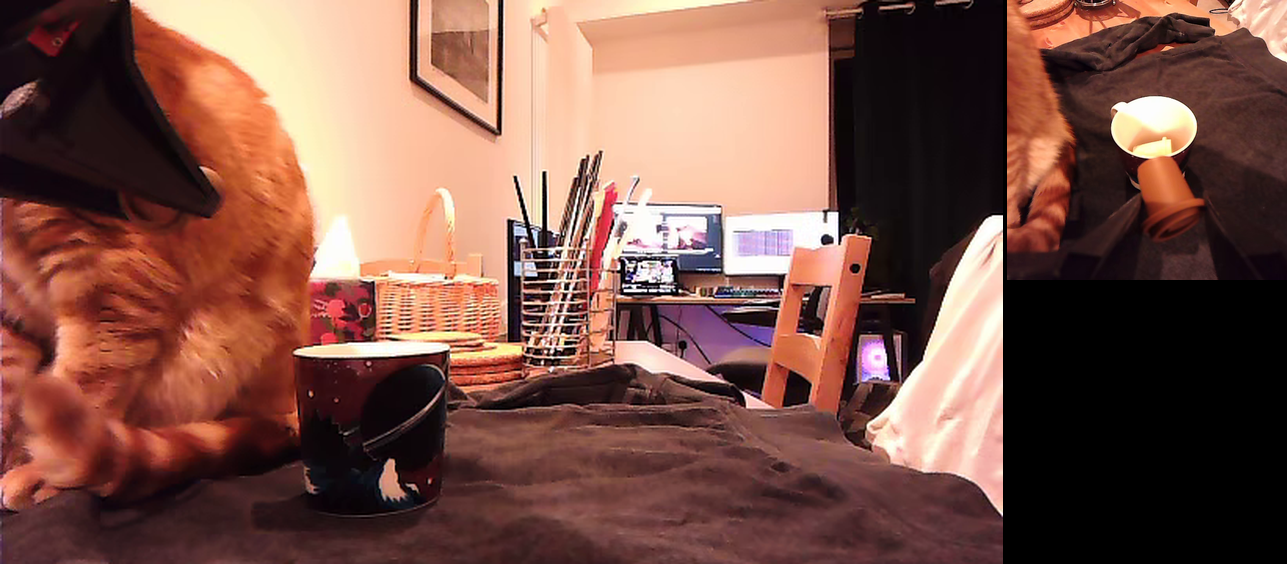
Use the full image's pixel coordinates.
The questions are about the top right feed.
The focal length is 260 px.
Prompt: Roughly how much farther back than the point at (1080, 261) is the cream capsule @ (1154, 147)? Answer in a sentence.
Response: Relative to the point at (1080, 261), the cream capsule @ (1154, 147) is further back by 210 mm.

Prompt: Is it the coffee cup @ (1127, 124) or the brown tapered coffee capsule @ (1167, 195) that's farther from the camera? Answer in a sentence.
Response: Between the coffee cup @ (1127, 124) and the brown tapered coffee capsule @ (1167, 195), the object deeper in the scene is the coffee cup.

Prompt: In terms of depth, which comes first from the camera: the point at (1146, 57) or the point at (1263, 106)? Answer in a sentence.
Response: The nearer to the camera, of the point at (1146, 57) and the point at (1263, 106), is the point at (1263, 106).

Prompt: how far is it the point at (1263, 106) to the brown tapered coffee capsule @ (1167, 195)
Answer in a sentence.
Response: Measured point to point, the point at (1263, 106) and the brown tapered coffee capsule @ (1167, 195) are 298 mm apart.

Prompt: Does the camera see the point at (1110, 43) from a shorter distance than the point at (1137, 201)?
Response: No

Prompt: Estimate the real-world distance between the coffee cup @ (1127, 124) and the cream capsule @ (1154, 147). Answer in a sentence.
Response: The cream capsule @ (1154, 147) lies at a distance from the coffee cup @ (1127, 124) of about 36 mm.

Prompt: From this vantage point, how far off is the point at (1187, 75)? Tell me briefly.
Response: The depth of the point at (1187, 75) is 418 mm.

